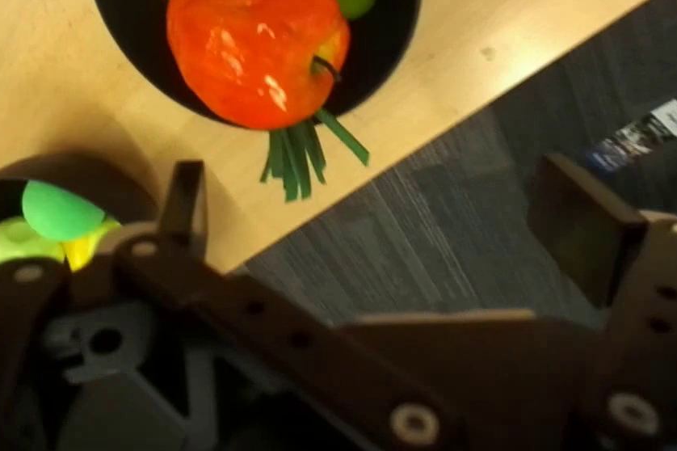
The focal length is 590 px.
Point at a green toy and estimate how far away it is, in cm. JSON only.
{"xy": [64, 217], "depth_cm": 43.5}
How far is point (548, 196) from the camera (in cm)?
15.5
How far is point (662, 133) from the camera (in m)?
1.130
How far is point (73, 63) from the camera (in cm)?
43.0
